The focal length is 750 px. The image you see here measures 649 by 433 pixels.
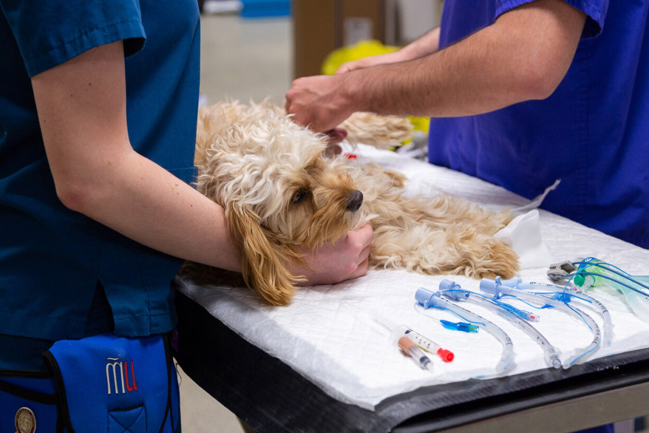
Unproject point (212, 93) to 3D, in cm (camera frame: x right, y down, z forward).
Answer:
(-94, -103, 627)

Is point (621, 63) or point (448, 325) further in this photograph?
point (621, 63)

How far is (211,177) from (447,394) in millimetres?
618

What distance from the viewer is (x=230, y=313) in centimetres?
114

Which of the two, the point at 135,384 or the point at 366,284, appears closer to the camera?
the point at 135,384

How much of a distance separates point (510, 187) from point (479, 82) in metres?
0.44

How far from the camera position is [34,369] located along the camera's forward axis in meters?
1.03

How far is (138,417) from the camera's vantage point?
3.44ft

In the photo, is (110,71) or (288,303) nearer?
(110,71)

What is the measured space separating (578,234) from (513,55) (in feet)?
1.22

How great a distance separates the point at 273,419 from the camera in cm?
97

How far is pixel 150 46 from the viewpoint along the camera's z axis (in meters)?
1.00

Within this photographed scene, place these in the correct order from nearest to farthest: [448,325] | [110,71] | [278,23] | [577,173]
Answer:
[110,71]
[448,325]
[577,173]
[278,23]

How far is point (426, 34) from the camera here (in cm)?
195

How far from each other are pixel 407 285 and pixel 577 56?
1.98ft

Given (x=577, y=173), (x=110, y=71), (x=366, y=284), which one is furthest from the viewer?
(x=577, y=173)

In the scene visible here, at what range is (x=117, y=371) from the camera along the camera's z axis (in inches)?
40.4

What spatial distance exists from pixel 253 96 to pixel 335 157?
4.56 meters

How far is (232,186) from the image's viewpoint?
4.14 ft

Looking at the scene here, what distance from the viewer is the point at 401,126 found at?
200cm

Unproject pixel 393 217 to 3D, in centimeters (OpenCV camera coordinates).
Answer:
(14, 0, 148)

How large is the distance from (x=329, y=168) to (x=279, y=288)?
1.07 ft

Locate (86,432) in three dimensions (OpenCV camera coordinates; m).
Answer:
(-0.32, 0.29, 1.01)
